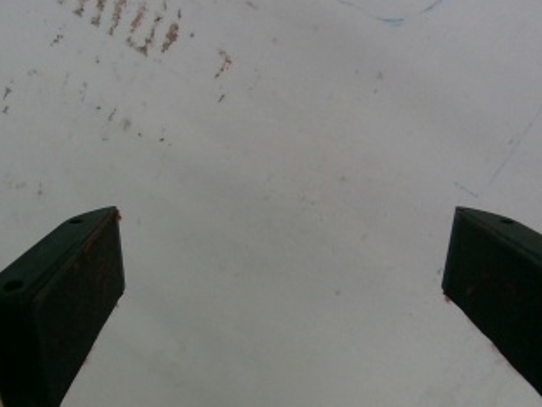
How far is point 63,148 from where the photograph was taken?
0.218m

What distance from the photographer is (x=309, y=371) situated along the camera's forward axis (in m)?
0.223

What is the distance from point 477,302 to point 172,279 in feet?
0.571

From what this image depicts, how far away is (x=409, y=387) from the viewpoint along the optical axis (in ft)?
0.724

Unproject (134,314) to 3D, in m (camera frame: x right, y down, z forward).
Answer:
(-0.084, 0.068, 0.227)

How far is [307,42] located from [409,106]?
0.064m

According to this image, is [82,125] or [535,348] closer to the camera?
[535,348]

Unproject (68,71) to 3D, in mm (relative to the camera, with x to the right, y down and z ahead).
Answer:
(-120, -78, 214)

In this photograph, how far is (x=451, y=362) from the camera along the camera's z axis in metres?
0.218

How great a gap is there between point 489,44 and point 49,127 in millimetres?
248

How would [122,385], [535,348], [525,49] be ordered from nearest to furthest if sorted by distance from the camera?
1. [535,348]
2. [525,49]
3. [122,385]

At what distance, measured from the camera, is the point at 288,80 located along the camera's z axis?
0.204 m

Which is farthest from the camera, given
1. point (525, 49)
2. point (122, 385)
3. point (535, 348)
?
point (122, 385)

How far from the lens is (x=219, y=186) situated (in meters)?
0.213

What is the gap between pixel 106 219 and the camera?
0.085 m

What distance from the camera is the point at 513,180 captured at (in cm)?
20.5

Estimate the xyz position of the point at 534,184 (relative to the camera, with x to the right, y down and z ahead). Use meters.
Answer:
(0.137, -0.010, 0.204)

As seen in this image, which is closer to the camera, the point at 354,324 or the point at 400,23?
the point at 400,23

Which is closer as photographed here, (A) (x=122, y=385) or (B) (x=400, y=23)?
(B) (x=400, y=23)

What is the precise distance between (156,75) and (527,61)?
194 millimetres

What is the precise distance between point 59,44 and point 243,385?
231 millimetres

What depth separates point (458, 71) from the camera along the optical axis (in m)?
0.199
